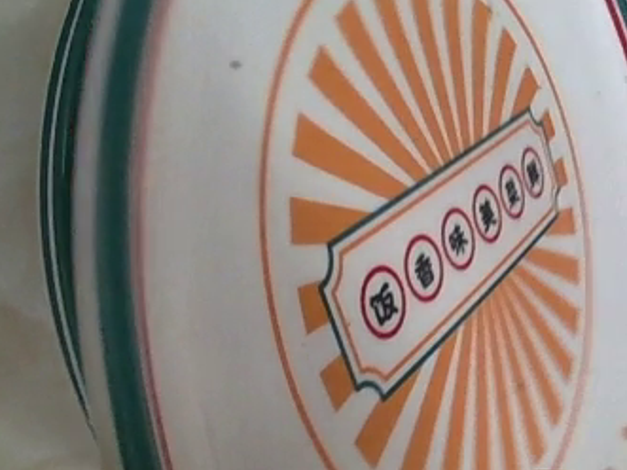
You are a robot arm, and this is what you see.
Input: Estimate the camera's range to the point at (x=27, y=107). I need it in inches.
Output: 5.6
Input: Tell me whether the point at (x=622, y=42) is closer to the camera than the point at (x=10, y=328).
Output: no
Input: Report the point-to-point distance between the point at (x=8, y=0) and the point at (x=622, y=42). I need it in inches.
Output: 5.5
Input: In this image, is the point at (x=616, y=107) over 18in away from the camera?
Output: no
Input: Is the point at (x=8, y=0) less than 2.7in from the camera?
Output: no
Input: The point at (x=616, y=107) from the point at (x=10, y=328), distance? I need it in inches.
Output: 5.8
